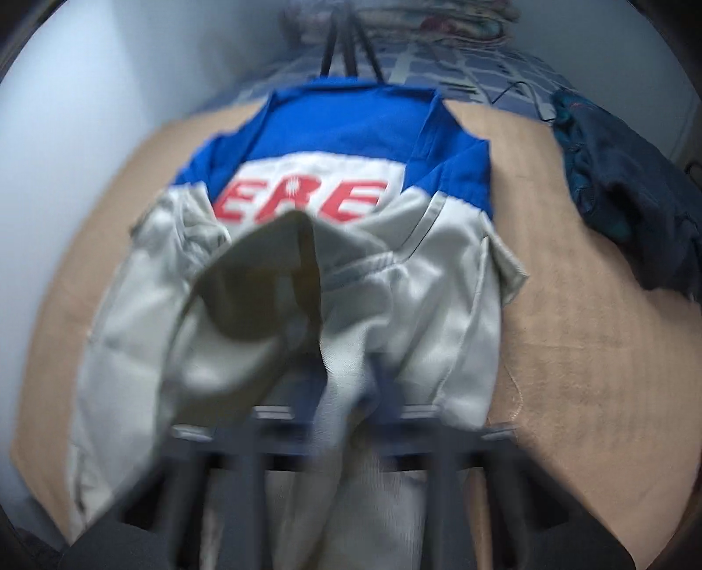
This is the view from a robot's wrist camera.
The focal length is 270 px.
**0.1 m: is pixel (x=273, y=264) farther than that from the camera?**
yes

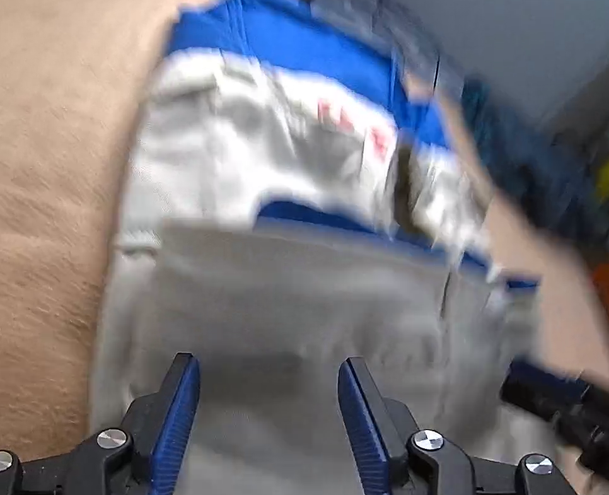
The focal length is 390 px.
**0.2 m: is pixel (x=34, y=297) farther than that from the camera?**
no

